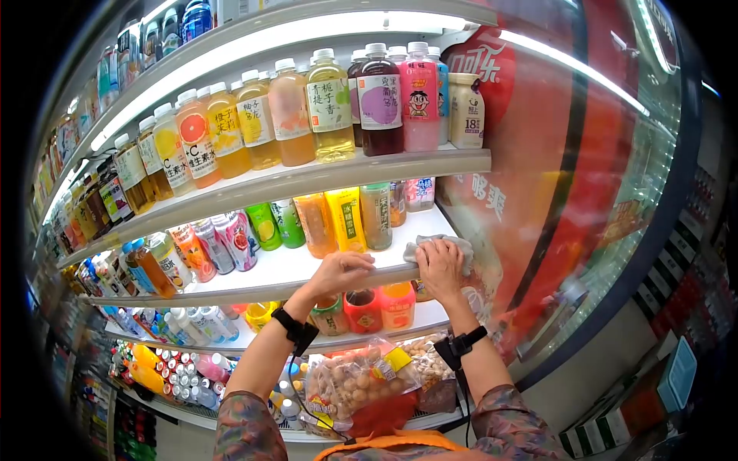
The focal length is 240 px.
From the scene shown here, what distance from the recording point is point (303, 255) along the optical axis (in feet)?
1.964

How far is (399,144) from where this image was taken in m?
0.360

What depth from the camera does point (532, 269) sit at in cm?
33.3

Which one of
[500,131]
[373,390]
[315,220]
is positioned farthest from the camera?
[373,390]

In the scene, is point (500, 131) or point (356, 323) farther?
point (356, 323)

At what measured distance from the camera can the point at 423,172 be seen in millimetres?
365

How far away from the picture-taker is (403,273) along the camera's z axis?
0.500 metres

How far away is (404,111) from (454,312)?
34.6 centimetres

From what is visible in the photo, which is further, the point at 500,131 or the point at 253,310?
the point at 253,310

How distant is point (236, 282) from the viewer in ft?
1.500

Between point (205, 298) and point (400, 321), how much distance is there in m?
0.521

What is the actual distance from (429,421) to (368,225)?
70.5 centimetres

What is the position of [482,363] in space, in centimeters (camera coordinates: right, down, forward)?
(16.7, 22.0, 33.9)

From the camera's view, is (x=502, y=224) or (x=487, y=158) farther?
(x=502, y=224)

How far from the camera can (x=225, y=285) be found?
452 millimetres

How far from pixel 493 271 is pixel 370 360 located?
1.238 ft

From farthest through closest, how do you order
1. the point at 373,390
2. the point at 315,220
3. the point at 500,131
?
the point at 373,390, the point at 315,220, the point at 500,131

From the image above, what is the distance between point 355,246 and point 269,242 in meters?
0.226

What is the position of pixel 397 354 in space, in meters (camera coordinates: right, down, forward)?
(0.030, 0.308, 0.561)

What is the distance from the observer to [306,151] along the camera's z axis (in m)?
0.349

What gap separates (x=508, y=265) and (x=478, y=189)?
0.565 feet

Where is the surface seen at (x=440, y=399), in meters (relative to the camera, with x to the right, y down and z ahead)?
(0.167, 0.501, 0.584)

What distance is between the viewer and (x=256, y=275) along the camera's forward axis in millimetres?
479
